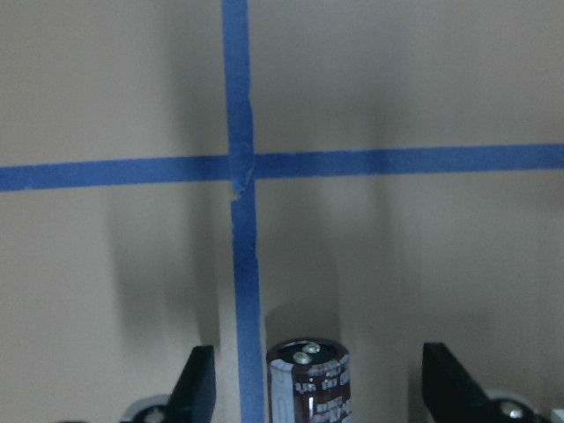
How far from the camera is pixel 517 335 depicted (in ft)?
0.55

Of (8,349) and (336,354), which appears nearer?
(336,354)

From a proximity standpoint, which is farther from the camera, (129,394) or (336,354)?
(129,394)

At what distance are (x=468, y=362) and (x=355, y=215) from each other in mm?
77

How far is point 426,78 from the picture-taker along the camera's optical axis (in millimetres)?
160

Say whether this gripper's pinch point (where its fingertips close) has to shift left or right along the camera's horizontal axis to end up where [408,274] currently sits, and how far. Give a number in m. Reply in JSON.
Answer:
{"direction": "right", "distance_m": 0.038}

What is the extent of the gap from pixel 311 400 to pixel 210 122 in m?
0.11

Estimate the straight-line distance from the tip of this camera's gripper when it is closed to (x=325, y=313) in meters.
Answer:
0.02

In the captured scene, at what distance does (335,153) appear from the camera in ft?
0.54

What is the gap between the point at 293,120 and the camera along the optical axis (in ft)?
0.53

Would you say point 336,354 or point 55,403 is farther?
point 55,403

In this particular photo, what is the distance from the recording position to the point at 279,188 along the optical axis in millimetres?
164

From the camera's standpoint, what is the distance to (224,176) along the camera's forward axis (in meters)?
0.16

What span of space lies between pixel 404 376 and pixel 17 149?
18.4 centimetres

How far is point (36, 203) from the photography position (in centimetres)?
16.7

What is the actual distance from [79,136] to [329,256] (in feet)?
0.37

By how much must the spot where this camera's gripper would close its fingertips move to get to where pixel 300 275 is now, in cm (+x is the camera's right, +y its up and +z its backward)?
(-0.6, 3.2, -0.6)

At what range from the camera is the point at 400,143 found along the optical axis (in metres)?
0.16

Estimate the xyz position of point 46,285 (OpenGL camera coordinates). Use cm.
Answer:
(-10.0, -3.1, -16.9)

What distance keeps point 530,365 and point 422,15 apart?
5.82 inches

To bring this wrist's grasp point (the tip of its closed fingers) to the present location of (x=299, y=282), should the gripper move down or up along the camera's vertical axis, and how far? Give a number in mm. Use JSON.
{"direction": "up", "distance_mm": 29}

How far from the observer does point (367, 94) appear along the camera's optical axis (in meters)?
0.16

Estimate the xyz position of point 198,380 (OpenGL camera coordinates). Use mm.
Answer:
(-28, -54, -131)

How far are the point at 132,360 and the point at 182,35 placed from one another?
13.4cm

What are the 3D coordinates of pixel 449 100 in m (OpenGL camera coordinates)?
(0.065, 0.043, -0.161)
